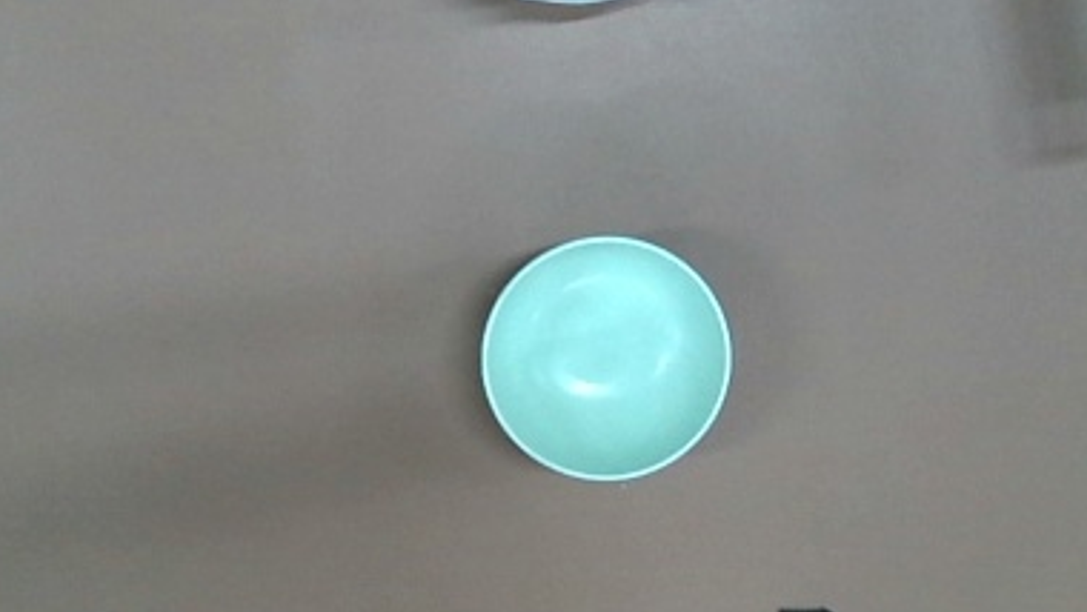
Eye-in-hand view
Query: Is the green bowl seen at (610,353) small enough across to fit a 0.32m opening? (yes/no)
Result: yes
